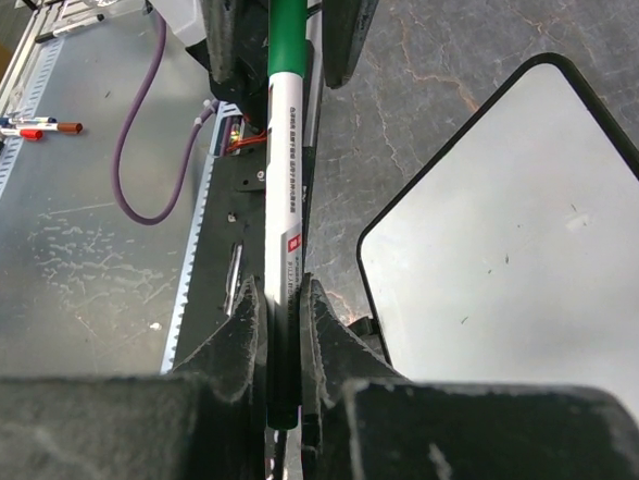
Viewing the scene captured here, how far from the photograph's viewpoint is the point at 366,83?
504mm

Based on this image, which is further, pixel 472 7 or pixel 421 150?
pixel 472 7

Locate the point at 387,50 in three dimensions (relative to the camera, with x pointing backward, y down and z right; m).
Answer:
(-0.513, -0.206, 0.073)

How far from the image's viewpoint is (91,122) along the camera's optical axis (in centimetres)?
63.3

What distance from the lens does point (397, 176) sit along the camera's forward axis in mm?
444

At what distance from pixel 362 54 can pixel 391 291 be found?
0.29 meters

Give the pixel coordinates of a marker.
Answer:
(285, 181)

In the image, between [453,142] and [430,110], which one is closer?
[453,142]

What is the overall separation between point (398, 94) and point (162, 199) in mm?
284

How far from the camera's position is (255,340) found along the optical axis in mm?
95

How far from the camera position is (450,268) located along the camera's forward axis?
306 millimetres

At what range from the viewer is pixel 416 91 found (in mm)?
478

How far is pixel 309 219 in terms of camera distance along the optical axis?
45.6cm

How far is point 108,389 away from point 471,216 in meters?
0.28

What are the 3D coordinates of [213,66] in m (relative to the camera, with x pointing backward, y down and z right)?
(-0.142, -0.053, -0.033)

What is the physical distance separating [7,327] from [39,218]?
0.470 ft

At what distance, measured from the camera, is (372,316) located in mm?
397

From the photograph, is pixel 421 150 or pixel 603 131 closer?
pixel 603 131
